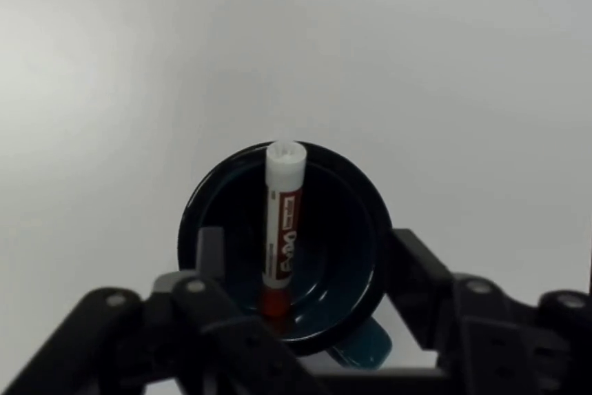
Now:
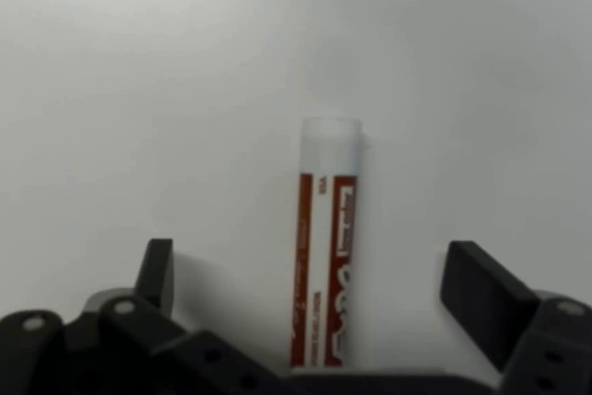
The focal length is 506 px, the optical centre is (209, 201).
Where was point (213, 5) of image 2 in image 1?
out of view
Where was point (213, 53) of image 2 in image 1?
out of view
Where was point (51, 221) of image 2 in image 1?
out of view
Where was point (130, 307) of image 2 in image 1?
on the gripper
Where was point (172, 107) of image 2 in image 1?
out of view
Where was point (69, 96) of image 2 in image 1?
out of view
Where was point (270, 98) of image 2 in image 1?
out of view
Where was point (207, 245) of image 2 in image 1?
out of view
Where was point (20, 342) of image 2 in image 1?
on the gripper
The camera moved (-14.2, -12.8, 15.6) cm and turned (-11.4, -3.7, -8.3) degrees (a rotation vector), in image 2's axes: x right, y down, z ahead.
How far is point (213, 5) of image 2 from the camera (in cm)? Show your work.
In image 1: out of view, so can't triangulate
Depth by eye ≈ 16.3 cm
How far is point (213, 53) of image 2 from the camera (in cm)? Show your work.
In image 1: out of view, so can't triangulate
Depth by eye ≈ 16.5 cm
